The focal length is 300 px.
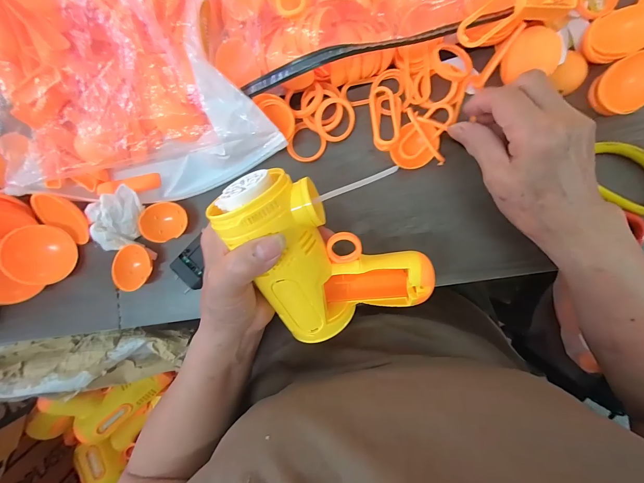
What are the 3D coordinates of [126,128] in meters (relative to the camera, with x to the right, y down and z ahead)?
(-0.149, -0.086, 0.233)

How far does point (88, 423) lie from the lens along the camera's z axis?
1.519ft

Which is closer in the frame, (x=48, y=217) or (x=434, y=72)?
(x=434, y=72)

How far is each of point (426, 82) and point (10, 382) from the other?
506 millimetres

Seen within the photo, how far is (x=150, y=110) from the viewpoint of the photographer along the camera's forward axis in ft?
0.745

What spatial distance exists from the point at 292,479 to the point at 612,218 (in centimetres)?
25.3

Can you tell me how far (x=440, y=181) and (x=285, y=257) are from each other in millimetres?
160

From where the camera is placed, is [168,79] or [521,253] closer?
[168,79]

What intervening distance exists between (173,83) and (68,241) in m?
0.198

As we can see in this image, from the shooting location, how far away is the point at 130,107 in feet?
0.751

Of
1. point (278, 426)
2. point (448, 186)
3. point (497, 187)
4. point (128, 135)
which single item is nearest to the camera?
point (278, 426)

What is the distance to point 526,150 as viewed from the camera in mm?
187

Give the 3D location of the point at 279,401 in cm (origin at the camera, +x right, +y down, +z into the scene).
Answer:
(-3.0, 11.4, 21.7)

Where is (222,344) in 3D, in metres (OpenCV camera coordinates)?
(-0.073, 0.076, 0.224)

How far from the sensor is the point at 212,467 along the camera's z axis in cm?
18.9

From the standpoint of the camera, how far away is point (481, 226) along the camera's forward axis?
265 mm

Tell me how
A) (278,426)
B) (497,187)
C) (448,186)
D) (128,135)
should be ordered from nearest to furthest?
(278,426) < (497,187) < (128,135) < (448,186)

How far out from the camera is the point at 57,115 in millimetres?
235

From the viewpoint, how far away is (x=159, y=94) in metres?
0.224

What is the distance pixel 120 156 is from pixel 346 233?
19.3cm

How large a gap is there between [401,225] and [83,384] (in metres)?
0.364

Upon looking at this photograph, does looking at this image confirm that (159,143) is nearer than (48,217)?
Yes

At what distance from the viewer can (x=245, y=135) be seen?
24.9 cm
